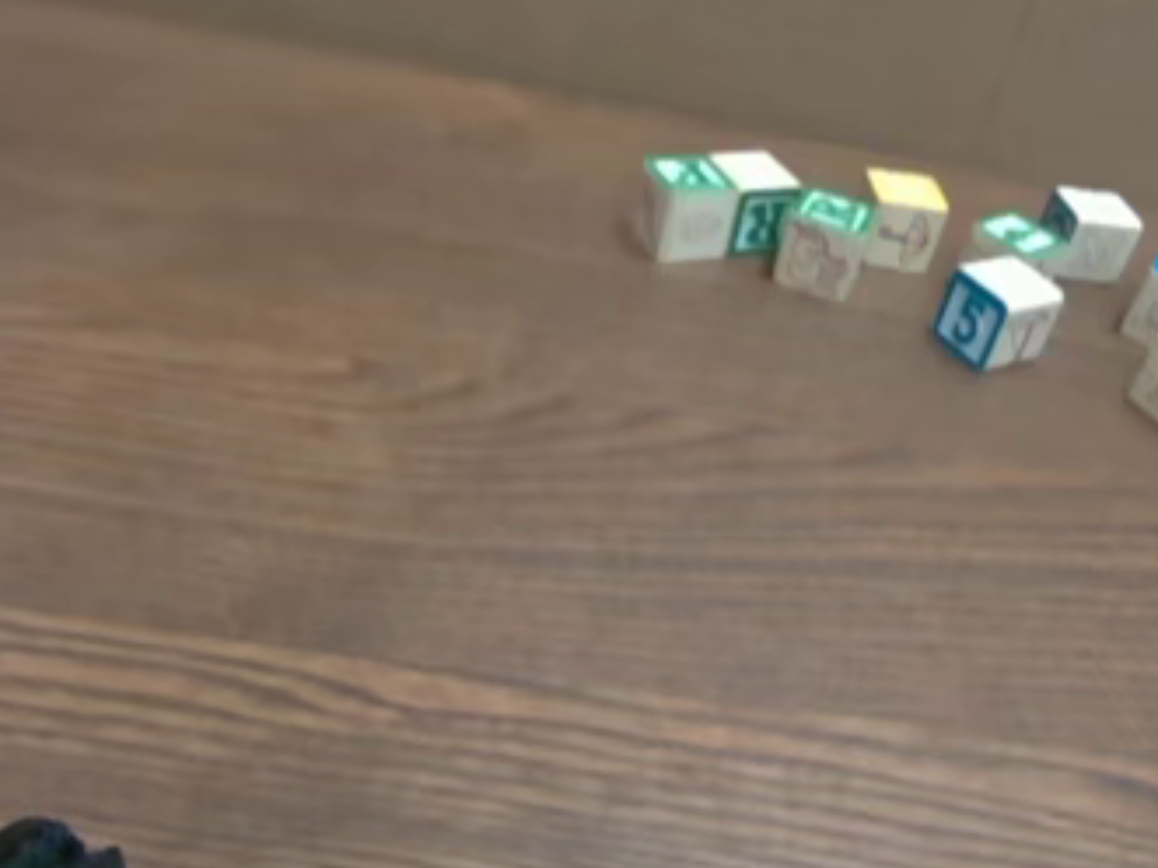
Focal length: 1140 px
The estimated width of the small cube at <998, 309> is 41 mm.
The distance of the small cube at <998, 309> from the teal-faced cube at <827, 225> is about 72 mm.
